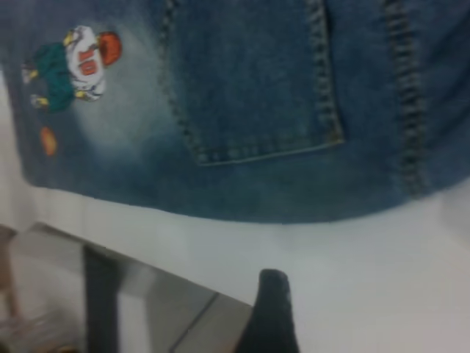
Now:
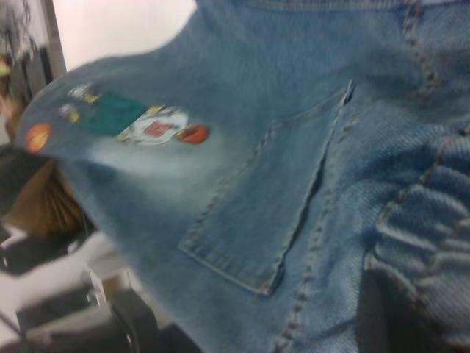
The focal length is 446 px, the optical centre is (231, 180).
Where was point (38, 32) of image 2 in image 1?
out of view
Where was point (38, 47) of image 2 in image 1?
out of view
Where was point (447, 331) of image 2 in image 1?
on the gripper
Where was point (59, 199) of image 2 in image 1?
out of view
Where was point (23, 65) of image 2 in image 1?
out of view
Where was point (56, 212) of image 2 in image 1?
out of view
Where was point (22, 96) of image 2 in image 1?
out of view
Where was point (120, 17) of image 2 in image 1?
out of view
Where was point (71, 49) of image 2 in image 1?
out of view
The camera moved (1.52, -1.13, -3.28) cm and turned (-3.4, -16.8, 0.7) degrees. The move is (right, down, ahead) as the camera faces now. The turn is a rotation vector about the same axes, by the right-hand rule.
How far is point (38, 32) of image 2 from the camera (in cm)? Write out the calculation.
In image 1: out of view, so can't triangulate
Depth by eye ≈ 153.1 cm
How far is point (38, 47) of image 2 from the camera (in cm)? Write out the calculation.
In image 1: out of view, so can't triangulate
Depth by eye ≈ 155.7 cm
